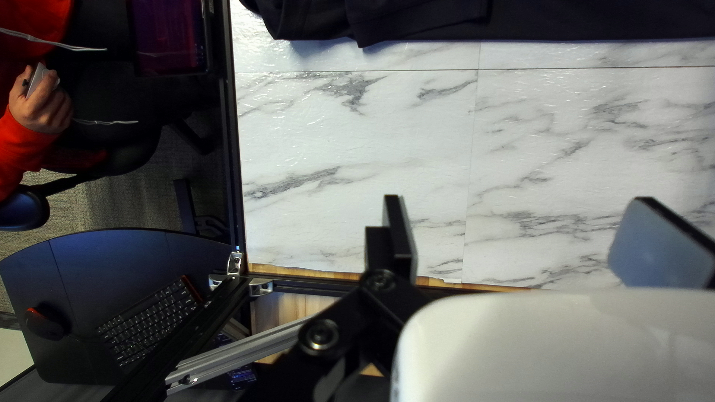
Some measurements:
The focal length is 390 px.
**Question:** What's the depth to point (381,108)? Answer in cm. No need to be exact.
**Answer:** Around 49 cm

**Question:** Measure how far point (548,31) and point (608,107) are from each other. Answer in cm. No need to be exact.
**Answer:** Around 11 cm

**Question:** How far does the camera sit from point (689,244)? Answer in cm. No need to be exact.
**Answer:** Around 12 cm

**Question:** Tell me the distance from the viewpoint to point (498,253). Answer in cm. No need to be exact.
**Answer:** Around 51 cm

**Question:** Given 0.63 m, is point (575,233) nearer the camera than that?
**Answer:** Yes

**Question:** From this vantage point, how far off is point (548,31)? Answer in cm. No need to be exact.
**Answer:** Around 43 cm

